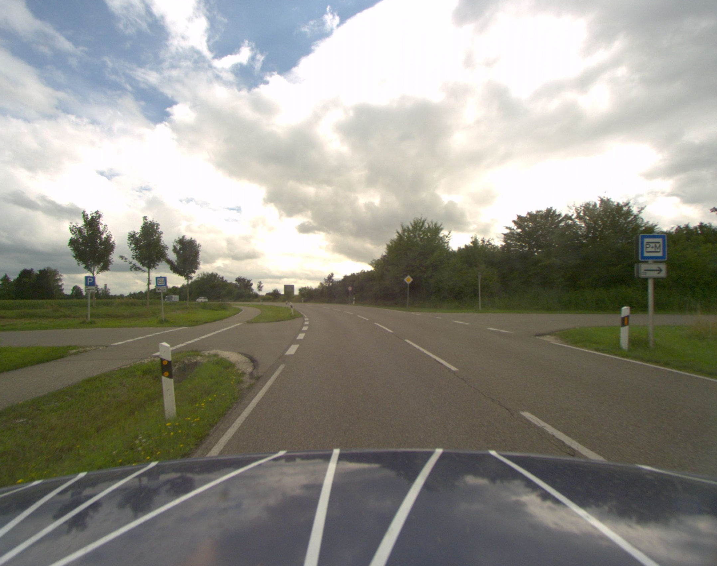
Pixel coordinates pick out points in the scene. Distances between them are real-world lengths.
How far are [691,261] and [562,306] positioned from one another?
7.07m

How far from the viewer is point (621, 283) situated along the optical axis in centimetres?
2360

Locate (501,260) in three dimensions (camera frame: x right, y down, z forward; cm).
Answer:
(1223, -186, 2737)

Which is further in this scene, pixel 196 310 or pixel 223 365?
pixel 196 310

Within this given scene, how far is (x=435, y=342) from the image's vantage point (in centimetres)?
976

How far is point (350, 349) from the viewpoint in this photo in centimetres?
910

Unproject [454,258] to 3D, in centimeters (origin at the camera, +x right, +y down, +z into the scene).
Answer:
(955, -239, 3188)

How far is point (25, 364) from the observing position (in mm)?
7843

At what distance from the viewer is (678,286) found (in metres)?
21.2

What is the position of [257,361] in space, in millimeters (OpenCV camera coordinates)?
(-2723, 2112, 7830)

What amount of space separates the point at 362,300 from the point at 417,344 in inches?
1463

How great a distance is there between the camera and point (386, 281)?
35985mm

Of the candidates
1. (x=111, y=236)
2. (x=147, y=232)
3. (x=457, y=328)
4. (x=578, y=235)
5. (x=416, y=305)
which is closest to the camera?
(x=457, y=328)

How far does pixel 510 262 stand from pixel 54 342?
102ft

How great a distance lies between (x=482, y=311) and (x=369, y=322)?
896 cm

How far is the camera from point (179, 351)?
31.3ft

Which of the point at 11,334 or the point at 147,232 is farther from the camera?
the point at 147,232

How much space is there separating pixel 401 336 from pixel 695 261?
2123 cm

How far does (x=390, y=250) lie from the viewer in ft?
114

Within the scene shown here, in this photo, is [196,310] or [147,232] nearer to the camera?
[147,232]

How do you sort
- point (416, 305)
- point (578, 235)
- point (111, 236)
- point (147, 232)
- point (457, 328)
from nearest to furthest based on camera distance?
1. point (457, 328)
2. point (147, 232)
3. point (111, 236)
4. point (578, 235)
5. point (416, 305)

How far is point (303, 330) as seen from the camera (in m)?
14.8

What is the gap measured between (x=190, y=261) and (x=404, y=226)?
73.7 ft
